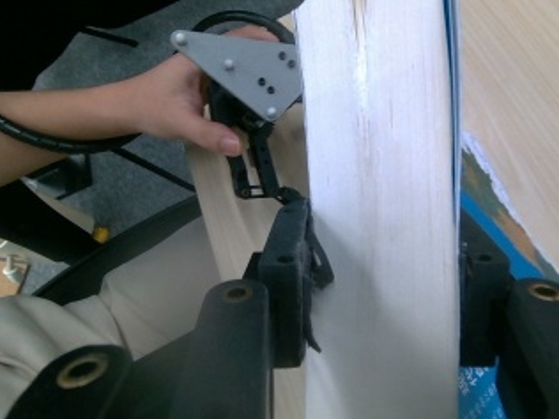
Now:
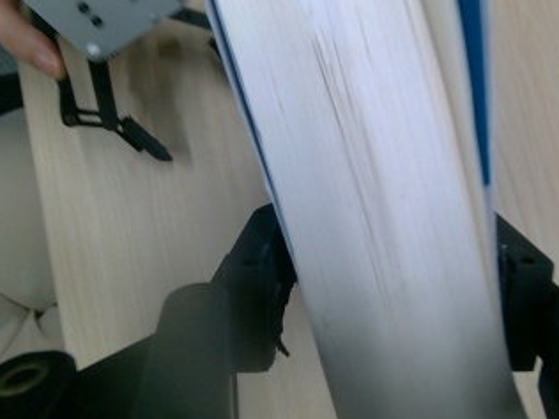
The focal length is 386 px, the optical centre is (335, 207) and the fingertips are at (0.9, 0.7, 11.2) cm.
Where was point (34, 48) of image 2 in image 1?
[220, 136]
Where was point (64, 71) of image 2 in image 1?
[241, 150]
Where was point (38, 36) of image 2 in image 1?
[221, 127]
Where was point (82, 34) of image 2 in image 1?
[263, 102]
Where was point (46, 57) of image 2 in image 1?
[230, 139]
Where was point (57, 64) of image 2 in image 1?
[238, 142]
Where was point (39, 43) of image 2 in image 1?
[224, 131]
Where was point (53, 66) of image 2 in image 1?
[235, 144]
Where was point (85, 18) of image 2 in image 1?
[264, 89]
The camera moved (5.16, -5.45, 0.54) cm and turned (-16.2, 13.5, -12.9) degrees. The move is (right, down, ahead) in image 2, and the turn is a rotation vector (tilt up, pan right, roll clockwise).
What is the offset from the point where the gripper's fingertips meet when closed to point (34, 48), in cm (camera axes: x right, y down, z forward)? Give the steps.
In image 1: (220, 136)
Lens distortion: small
With the camera's turn undone = (220, 136) rotated by (16.2, -13.5, 12.9) degrees = (129, -44)
Disparity in x = 129 - 34 = 95 px
Pixels from centre = 129 - 335 = -206 px
Depth = (focal length * move right - pixels from centre * move ahead) / disparity = (386 * 5.16 - (-206) * 0.54) / 95 = (1991.76 - (-111.24)) / 95 = 2103 / 95 = 22.1 cm
Right of the camera ≈ -17.4 cm
Down from the camera ≈ -9.2 cm
Offset = (right, down, depth) - fingertips = (-17.4, -9.2, 22.1) - (0.9, 0.7, 11.2) = (-18.3, -9.9, 10.9) cm
Would closing now pinch that exact spot? no
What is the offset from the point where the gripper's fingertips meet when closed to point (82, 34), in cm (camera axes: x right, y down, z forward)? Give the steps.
In image 1: (263, 102)
Lens distortion: small
With the camera's turn undone = (263, 102) rotated by (16.2, -13.5, 12.9) degrees = (191, -71)
Disparity in x = 191 - 82 = 109 px
Pixels from centre = 191 - 335 = -144 px
Depth = (focal length * move right - pixels from centre * move ahead) / disparity = (386 * 5.16 - (-144) * 0.54) / 109 = (1991.76 - (-77.76)) / 109 = 2069.52 / 109 = 19.0 cm
Right of the camera ≈ -12.6 cm
Down from the camera ≈ -8.7 cm
Offset = (right, down, depth) - fingertips = (-12.6, -8.7, 19.0) - (0.9, 0.7, 11.2) = (-13.5, -9.4, 7.8) cm
Would closing now pinch that exact spot? no
